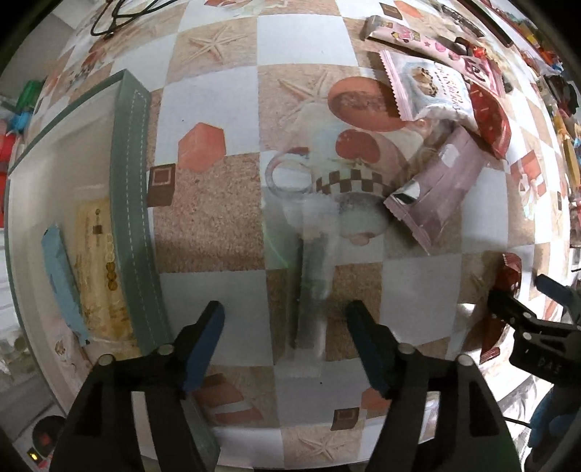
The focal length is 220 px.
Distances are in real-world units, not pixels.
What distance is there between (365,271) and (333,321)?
0.111ft

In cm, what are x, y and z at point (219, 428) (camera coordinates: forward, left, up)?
(13.3, 5.4, -14.8)

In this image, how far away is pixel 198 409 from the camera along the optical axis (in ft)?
0.423

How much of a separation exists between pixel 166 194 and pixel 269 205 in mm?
63

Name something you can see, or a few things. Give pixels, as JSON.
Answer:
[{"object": "blurred clear wrapped stick", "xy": [313, 283]}]

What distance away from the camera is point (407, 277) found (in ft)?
0.392

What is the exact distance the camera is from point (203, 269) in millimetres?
120

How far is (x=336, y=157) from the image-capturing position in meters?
0.113

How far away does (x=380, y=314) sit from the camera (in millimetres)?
122

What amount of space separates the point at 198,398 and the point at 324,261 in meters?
0.136

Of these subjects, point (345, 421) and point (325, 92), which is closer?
point (325, 92)

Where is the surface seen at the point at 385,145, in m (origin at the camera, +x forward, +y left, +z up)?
(0.112, -0.058, 0.060)

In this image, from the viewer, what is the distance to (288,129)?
0.367 ft

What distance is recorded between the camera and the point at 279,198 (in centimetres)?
11.6

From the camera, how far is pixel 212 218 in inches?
4.61

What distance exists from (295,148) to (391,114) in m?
0.066
